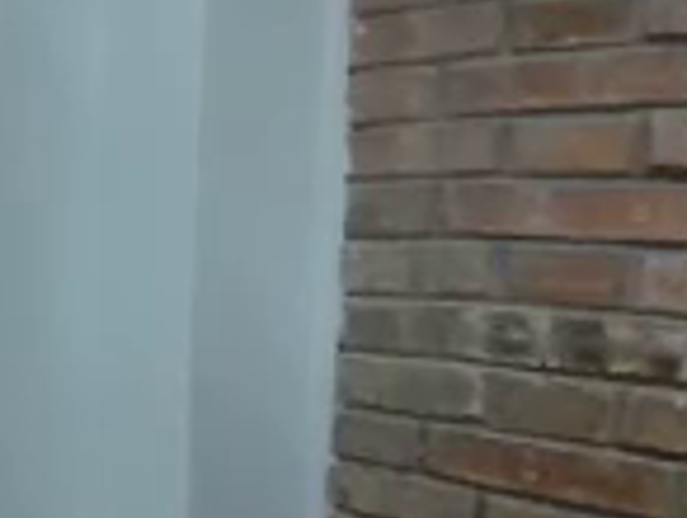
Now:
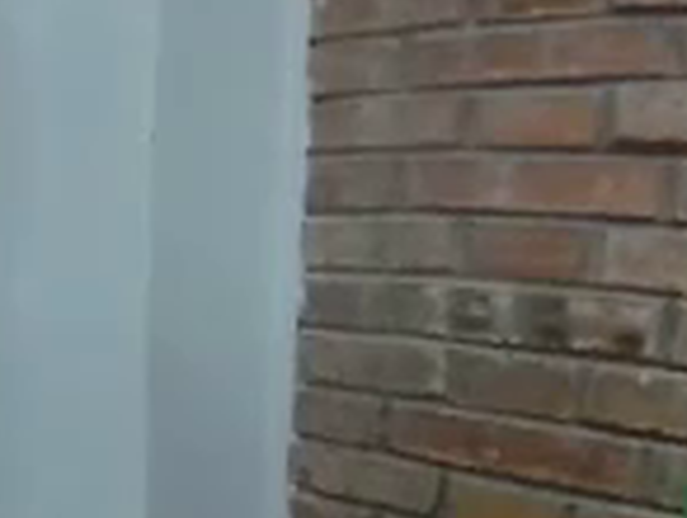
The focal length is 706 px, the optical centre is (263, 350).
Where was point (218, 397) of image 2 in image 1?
[260, 420]
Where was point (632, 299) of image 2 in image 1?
[669, 323]
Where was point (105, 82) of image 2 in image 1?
[151, 111]
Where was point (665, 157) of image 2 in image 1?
out of view
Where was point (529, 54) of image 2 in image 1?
[565, 82]
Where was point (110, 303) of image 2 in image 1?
[155, 327]
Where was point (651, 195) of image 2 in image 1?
out of view
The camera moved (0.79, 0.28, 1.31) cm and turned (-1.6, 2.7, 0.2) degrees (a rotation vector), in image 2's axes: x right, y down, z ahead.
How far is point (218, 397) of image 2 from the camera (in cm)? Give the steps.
Match in image 1: (260, 420)
Lens distortion: small
Corrected for the turn = (260, 420) rotated by (1.6, -2.7, -0.2) degrees = (227, 400)
Parallax in x = 227 − 218 = 9 px, too small to triangulate
Estimated depth ≈ 67.7 cm
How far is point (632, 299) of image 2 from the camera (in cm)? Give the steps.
Match in image 1: (669, 323)
Lens distortion: too large to triangulate
Estimated depth ≈ 54.7 cm
